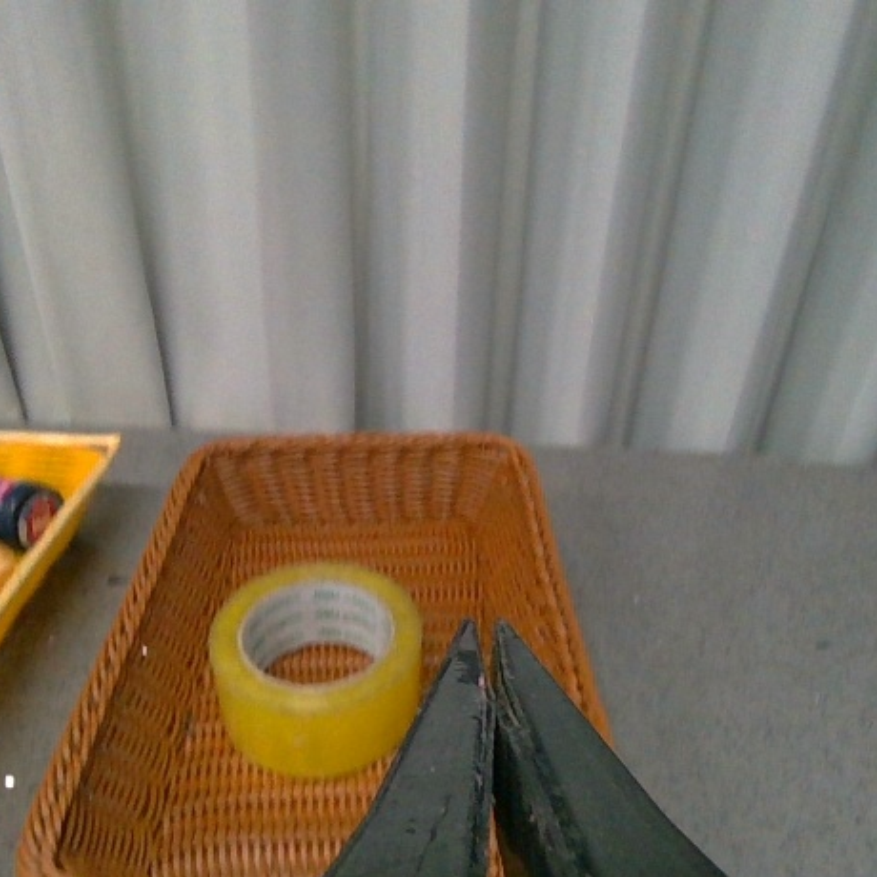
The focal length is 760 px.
The tape is roughly 10.1 centimetres across.
